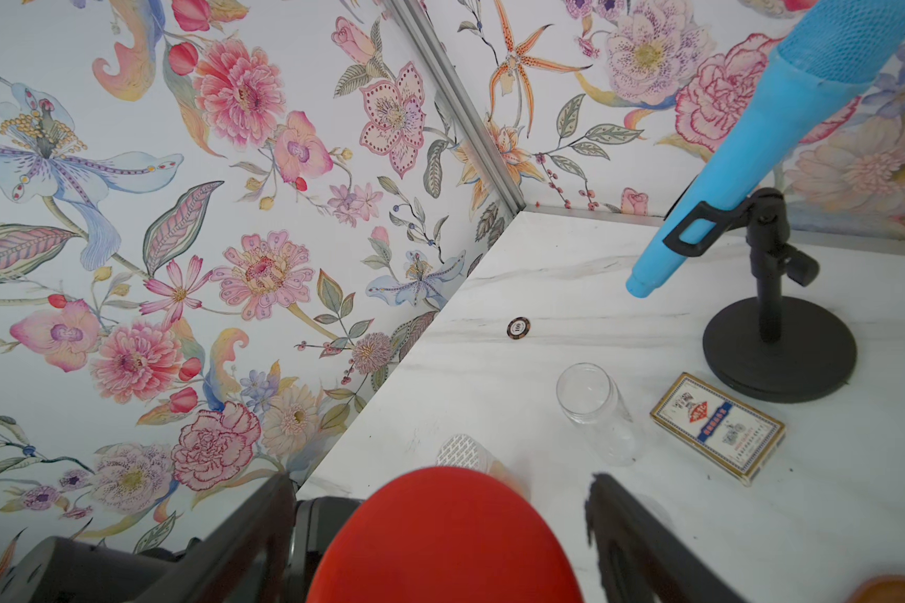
If this photo were converted to a disparity image with closer points shown lighter, which would be darker, the boxed card deck at pixel (718, 426) or the blue toy microphone at pixel (764, 135)? the boxed card deck
To slide the boxed card deck at pixel (718, 426) toward the centre of the photo, which side of it should you push on, left or right? right
Does hugging the right side of the frame give less or more clearance from the boxed card deck at pixel (718, 426) than hugging the left side? less
Which side of the photo, bottom or top, should a crop start from so that the blue toy microphone at pixel (764, 135) disappears before the boxed card deck at pixel (718, 426)? top
Would the camera flash's light be stronger by the time it reached the blue toy microphone at pixel (764, 135) than at the boxed card deck at pixel (718, 426)? yes
